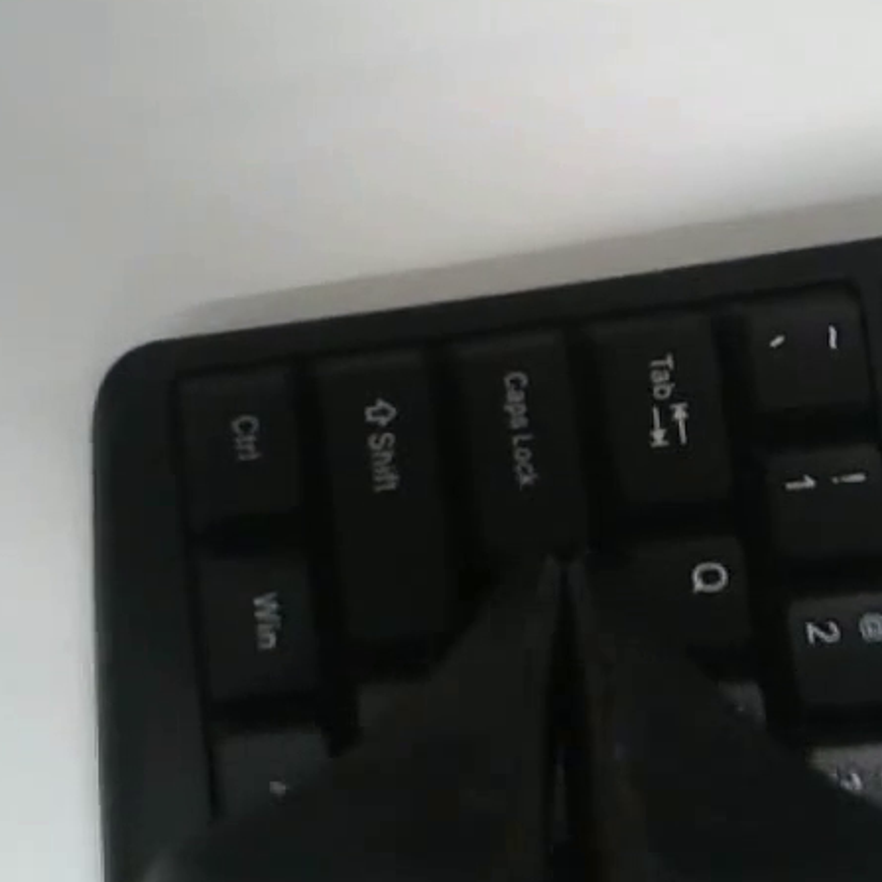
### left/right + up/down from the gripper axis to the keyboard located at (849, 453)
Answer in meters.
right by 0.037 and up by 0.024

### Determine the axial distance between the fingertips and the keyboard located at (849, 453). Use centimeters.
1.3

